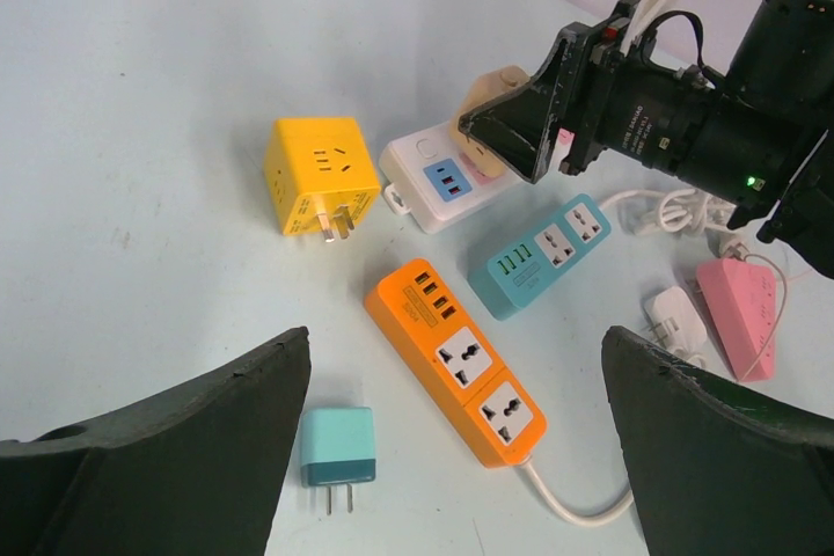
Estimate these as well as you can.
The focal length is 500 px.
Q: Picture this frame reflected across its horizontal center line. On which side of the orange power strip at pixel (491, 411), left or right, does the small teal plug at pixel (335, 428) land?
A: left
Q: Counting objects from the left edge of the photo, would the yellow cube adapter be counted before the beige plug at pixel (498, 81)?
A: yes
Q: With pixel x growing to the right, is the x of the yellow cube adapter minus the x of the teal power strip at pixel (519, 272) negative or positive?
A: negative
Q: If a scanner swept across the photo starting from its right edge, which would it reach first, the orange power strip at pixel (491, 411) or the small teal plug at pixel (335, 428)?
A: the orange power strip
